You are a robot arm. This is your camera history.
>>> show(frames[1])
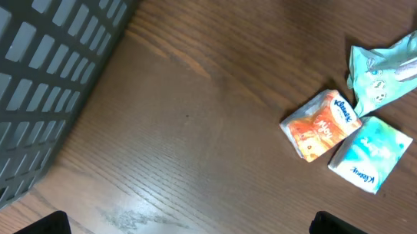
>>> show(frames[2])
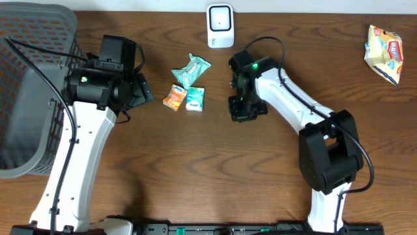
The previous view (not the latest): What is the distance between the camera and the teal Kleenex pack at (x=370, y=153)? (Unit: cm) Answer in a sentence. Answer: The teal Kleenex pack at (x=370, y=153) sits about 27 centimetres away.
